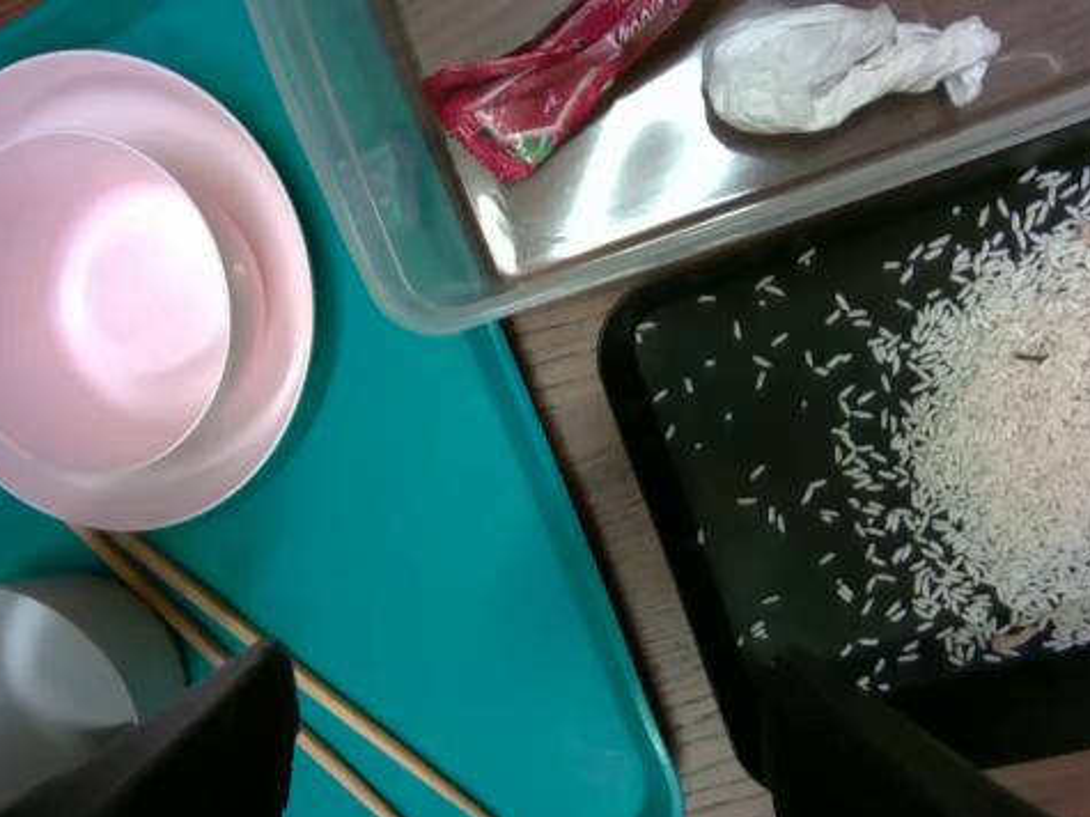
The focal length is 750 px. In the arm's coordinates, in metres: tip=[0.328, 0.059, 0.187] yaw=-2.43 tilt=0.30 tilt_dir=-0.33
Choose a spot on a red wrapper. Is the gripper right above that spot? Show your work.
Red wrapper: pixel (515, 102)
Going straight down, the gripper lands at: (608, 416)
Error right in the picture ≈ -0.033 m
Error up in the picture ≈ 0.112 m
Picture right, in the arm's axes = (cos(yaw), sin(yaw)) = (cos(-2.43), sin(-2.43)) = (-0.757, -0.653)
Picture up, in the arm's axes = (-sin(yaw), cos(yaw)) = (0.653, -0.757)
Move = error right * picture right + error up * picture up = -0.033 * (-0.757, -0.653) + 0.112 * (0.653, -0.757) = (0.098, -0.063) m
Target = tip + move = (0.328, 0.059) + (0.098, -0.063) = (0.426, -0.004) m
Length of the move = sqrt(0.098^2 + (-0.063)^2) = 0.117 m
Lined up (within 0.02 m)? 0.117 >= 0.02, so no
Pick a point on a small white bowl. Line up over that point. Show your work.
Small white bowl: pixel (81, 306)
Going straight down, the gripper lands at: (608, 416)
Error right in the picture ≈ -0.219 m
Error up in the picture ≈ 0.040 m
Picture right, in the arm's axes = (cos(yaw), sin(yaw)) = (cos(-2.43), sin(-2.43)) = (-0.757, -0.653)
Picture up, in the arm's axes = (-sin(yaw), cos(yaw)) = (0.653, -0.757)
Move = error right * picture right + error up * picture up = -0.219 * (-0.757, -0.653) + 0.040 * (0.653, -0.757) = (0.192, 0.113) m
Target = tip + move = (0.328, 0.059) + (0.192, 0.113) = (0.520, 0.172) m
Length of the move = sqrt(0.192^2 + 0.113^2) = 0.223 m
Lined up already (within 0.02 m)? 0.223 >= 0.02, so no
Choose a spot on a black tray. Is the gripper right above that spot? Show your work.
Black tray: pixel (1045, 703)
Going straight down, the gripper lands at: (608, 416)
Error right in the picture ≈ 0.155 m
Error up in the picture ≈ -0.093 m
Picture right, in the arm's axes = (cos(yaw), sin(yaw)) = (cos(-2.43), sin(-2.43)) = (-0.757, -0.653)
Picture up, in the arm's axes = (-sin(yaw), cos(yaw)) = (0.653, -0.757)
Move = error right * picture right + error up * picture up = 0.155 * (-0.757, -0.653) + (-0.093) * (0.653, -0.757) = (-0.178, -0.031) m
Target = tip + move = (0.328, 0.059) + (-0.178, -0.031) = (0.150, 0.028) m
Length of the move = sqrt((-0.178)^2 + (-0.031)^2) = 0.181 m
Lined up (within 0.02 m)? 0.181 >= 0.02, so no
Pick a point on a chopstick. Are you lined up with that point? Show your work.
Chopstick: pixel (102, 547)
Going straight down, the gripper lands at: (608, 416)
Error right in the picture ≈ -0.219 m
Error up in the picture ≈ -0.066 m
Picture right, in the arm's axes = (cos(yaw), sin(yaw)) = (cos(-2.43), sin(-2.43)) = (-0.757, -0.653)
Picture up, in the arm's axes = (-sin(yaw), cos(yaw)) = (0.653, -0.757)
Move = error right * picture right + error up * picture up = -0.219 * (-0.757, -0.653) + (-0.066) * (0.653, -0.757) = (0.123, 0.193) m
Target = tip + move = (0.328, 0.059) + (0.123, 0.193) = (0.451, 0.252) m
Length of the move = sqrt(0.123^2 + 0.193^2) = 0.229 m
Lined up (within 0.02 m)? 0.229 >= 0.02, so no
